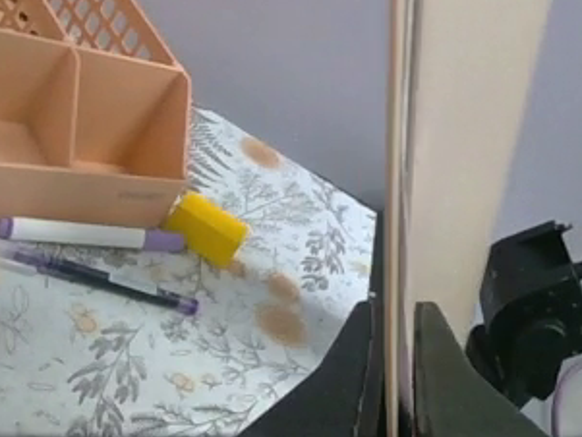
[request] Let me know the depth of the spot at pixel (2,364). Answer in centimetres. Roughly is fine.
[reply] 43 centimetres
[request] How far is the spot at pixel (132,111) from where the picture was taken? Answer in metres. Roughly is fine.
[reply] 0.58 metres
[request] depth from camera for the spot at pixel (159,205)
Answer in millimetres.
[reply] 566 millimetres
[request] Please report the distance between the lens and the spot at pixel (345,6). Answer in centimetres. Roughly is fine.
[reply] 78 centimetres
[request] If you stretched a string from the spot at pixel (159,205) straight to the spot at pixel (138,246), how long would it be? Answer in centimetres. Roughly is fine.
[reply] 3 centimetres
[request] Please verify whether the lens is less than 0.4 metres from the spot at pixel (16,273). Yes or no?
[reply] No
